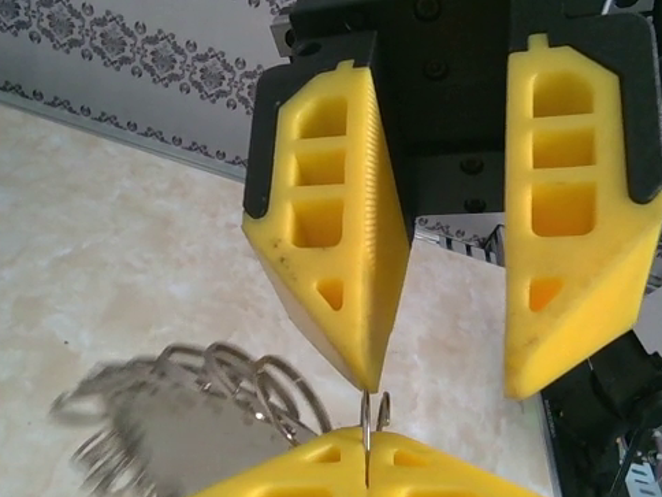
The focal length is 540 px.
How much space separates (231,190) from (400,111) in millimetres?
519

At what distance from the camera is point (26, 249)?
498 mm

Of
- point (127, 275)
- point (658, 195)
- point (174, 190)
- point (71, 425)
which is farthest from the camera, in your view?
point (174, 190)

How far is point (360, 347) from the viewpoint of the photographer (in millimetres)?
94

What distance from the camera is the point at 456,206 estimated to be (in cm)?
16.1

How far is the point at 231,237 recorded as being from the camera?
1.934 ft

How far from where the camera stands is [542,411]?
0.543 metres

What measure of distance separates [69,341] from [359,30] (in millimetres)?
407

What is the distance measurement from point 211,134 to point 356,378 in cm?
67.7

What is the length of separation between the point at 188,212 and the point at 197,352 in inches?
7.28

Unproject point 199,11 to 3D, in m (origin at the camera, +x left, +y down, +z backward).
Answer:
(0.150, -0.270, -0.628)

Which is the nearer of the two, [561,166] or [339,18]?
[561,166]

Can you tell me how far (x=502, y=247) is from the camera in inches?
29.15

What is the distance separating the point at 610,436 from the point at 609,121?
48.7 cm

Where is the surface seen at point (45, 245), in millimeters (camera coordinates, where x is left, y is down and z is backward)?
(261, -2, -508)

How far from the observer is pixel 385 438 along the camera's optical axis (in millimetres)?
86

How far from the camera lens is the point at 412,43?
0.129 m

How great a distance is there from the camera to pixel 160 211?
585mm

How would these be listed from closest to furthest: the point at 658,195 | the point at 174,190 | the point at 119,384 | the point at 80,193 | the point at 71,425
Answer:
the point at 658,195 < the point at 71,425 < the point at 119,384 < the point at 80,193 < the point at 174,190

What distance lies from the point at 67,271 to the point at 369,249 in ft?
1.515

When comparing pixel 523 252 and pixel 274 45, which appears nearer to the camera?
pixel 523 252

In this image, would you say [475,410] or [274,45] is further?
[274,45]

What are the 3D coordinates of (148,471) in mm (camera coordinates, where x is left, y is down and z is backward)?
(131, 161, -390)
